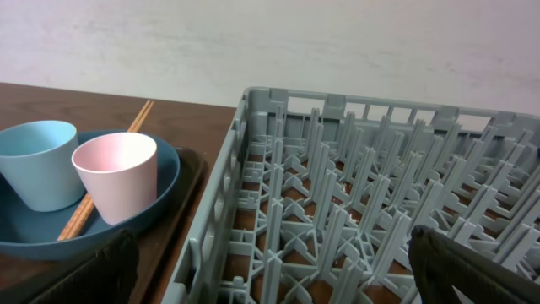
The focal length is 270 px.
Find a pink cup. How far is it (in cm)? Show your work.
Position in the image: (115, 160)
Edge pixels: (105, 135), (143, 208)
Size in pixels = √((143 - 105)² + (208 - 135)²) = 82 px
Actual size ≈ 8.9 cm
Distance = focal length · actual size / size in pixels = 270 · 8.9 / 82 = 29.3 cm
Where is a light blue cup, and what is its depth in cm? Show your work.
Position in the image: (38, 143)
Edge pixels: (34, 121), (46, 211)
Size in pixels = √((46 - 34)² + (211 - 121)²) = 91 px
Actual size ≈ 9.9 cm
Distance = focal length · actual size / size in pixels = 270 · 9.9 / 91 = 29.4 cm
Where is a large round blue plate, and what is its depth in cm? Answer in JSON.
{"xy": [30, 228], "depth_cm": 28.6}
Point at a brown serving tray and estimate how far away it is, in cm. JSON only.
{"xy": [19, 269], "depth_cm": 25.1}
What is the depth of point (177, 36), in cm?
53.9
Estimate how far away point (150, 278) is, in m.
0.25
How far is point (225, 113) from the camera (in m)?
0.58
